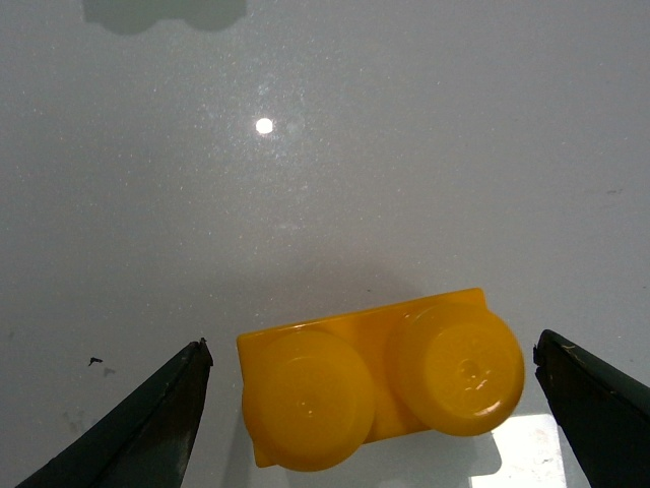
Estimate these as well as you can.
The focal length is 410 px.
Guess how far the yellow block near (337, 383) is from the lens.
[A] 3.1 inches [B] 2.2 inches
A
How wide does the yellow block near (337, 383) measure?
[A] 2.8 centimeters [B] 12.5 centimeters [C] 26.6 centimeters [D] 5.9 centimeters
A
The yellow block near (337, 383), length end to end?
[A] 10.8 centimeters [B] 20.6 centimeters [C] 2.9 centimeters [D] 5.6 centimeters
D
